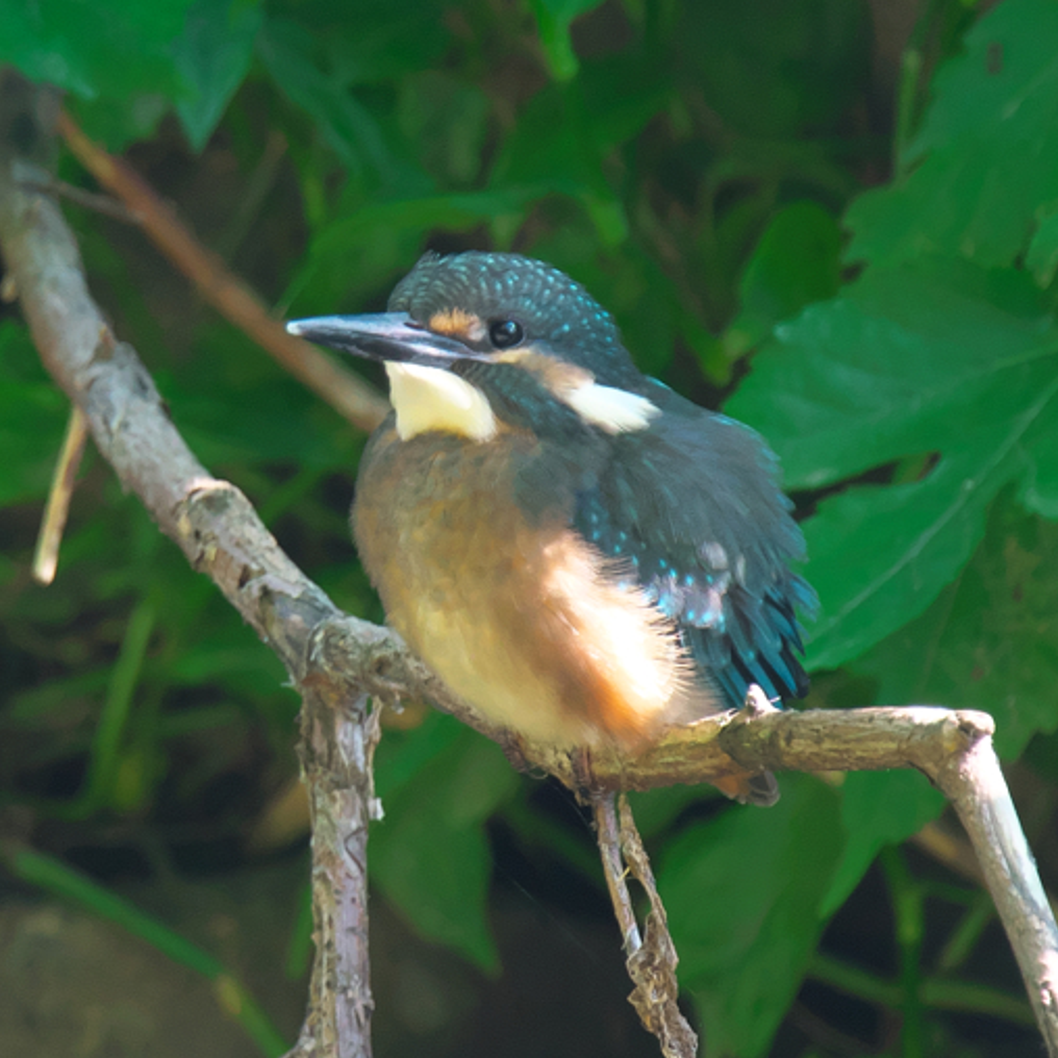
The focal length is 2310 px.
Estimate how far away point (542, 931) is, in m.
0.657
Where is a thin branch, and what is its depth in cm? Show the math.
Pixel: (221, 284)
Endpoints: (59, 121), (373, 430)
Size in the image = √((373 − 59)² + (430 − 121)²) = 441 px
Real size ≈ 9.9 cm
Depth = focal length × real size / size in the image = 2310 × 9.9 / 441 = 51.9 cm
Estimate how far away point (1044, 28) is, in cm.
45.2
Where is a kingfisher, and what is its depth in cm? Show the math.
Pixel: (567, 519)
Endpoints: (392, 296), (775, 796)
Size in the image = √((775 − 392)² + (796 − 296)²) = 630 px
Real size ≈ 9.9 cm
Depth = focal length × real size / size in the image = 2310 × 9.9 / 630 = 36.3 cm
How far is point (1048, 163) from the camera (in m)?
0.440
